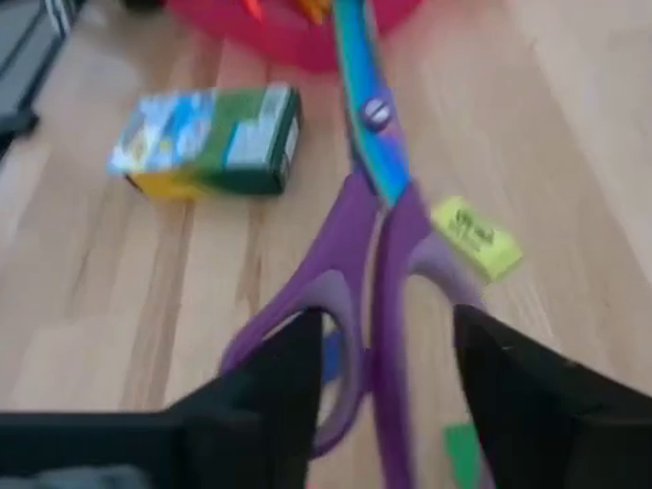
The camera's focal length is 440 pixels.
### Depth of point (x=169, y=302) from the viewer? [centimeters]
around 25.1 centimeters

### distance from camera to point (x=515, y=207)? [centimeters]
around 22.9 centimeters

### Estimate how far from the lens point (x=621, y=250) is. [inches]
around 7.9 inches

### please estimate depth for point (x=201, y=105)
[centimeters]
around 29.7 centimeters

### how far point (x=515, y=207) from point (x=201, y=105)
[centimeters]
around 20.8 centimeters

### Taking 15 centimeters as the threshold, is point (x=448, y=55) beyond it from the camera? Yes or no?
yes

